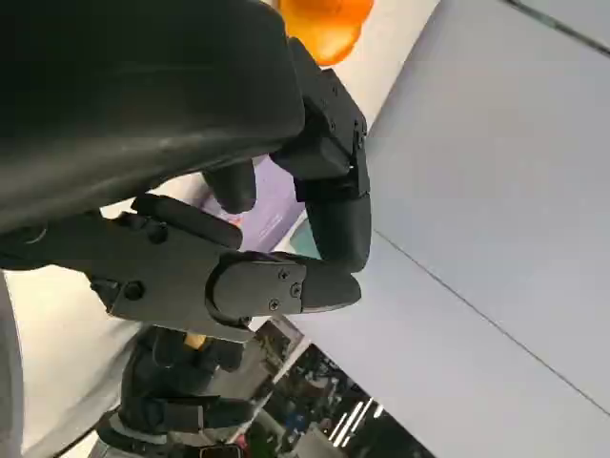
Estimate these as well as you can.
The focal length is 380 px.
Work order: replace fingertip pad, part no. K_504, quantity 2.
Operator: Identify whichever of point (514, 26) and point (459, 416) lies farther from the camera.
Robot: Point (459, 416).
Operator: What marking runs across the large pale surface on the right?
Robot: A thin, dark straight line runs diagonally across it.
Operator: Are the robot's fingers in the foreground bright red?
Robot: No, they are black.
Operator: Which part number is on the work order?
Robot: The part number is K_504.
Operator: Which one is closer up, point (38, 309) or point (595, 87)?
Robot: Point (38, 309).
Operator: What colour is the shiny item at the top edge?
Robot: It is orange.
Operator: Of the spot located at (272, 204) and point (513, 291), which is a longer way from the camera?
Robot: Point (513, 291).
